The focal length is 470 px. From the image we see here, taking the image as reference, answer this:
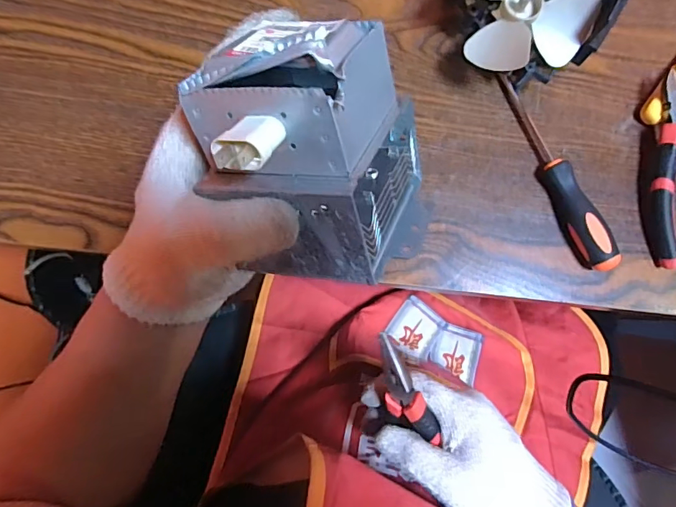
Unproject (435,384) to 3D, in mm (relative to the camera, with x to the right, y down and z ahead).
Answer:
(76, 100, 357)

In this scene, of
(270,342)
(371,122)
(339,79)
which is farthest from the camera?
(270,342)

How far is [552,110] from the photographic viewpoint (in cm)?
38.8

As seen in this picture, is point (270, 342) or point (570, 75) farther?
point (270, 342)

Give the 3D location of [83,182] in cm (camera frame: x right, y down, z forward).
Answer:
(-19.7, -5.6, 39.7)

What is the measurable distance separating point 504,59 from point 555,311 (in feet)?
1.419

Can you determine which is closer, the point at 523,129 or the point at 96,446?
the point at 96,446

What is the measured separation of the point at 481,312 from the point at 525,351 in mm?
74

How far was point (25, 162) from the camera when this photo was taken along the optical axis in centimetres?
40.4

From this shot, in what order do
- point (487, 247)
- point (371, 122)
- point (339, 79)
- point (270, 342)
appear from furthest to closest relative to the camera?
point (270, 342) → point (487, 247) → point (371, 122) → point (339, 79)

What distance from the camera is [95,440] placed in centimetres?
31.7

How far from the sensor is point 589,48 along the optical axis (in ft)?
1.103

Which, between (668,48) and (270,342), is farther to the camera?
(270,342)

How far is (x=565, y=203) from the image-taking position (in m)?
0.361

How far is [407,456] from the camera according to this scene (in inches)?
13.37

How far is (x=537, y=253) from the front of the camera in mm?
377

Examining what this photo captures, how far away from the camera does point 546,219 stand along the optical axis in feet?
1.241

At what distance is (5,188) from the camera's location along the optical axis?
40.1cm

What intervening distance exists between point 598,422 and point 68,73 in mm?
672

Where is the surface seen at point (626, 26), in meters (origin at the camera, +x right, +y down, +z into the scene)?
(0.261, -0.205, 0.399)

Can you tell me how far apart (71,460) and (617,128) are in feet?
1.556

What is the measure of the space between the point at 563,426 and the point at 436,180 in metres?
0.363

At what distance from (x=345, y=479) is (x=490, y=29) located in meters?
0.333
